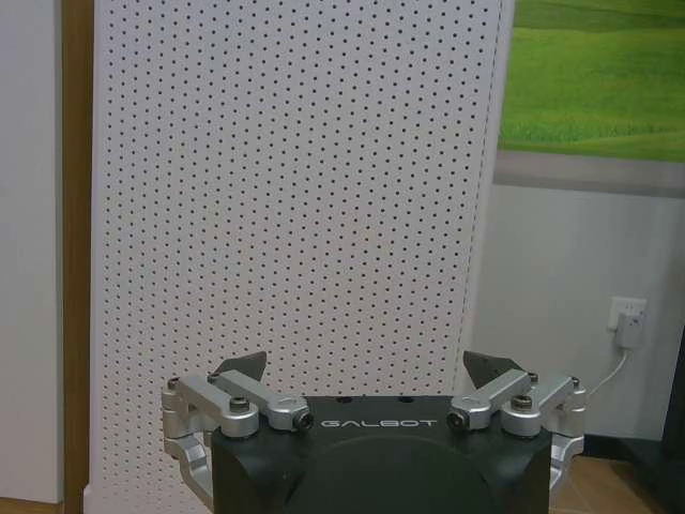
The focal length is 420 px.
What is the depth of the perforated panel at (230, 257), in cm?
57.4
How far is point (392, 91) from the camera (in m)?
0.527
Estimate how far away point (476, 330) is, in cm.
107.9
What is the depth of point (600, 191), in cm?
101.7
